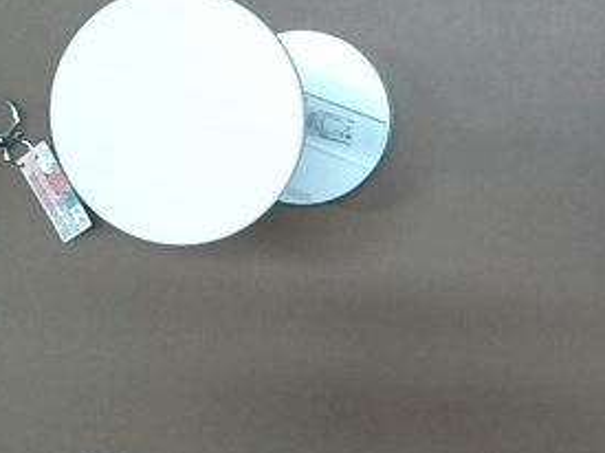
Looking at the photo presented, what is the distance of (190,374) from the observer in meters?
0.648

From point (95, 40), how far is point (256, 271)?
0.881 feet

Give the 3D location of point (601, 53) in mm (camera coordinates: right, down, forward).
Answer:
(209, -121, 567)

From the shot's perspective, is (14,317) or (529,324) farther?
(14,317)

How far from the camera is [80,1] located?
2.035ft

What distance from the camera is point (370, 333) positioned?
2.043 feet

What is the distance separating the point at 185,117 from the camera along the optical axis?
1.292 ft

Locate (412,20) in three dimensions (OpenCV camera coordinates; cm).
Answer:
(7.7, -14.4, 58.5)

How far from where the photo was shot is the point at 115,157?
1.319 feet

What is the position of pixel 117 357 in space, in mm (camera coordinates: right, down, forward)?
(-131, 93, 655)

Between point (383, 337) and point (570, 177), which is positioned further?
point (383, 337)

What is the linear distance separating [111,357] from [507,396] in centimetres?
28.9

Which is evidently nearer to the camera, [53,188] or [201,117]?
[201,117]

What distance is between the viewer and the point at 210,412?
650 mm

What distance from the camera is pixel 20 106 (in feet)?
2.093

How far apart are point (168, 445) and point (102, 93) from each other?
0.341m

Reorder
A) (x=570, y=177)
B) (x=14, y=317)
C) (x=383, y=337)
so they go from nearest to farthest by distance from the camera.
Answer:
(x=570, y=177) < (x=383, y=337) < (x=14, y=317)

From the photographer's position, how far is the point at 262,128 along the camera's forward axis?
0.389 meters

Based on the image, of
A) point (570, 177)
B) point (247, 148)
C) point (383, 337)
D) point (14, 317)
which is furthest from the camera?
point (14, 317)

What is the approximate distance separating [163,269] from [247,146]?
0.268 m

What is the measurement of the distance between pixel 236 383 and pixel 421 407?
5.33 inches

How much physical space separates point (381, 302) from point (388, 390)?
6.5cm

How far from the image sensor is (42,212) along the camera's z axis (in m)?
0.647
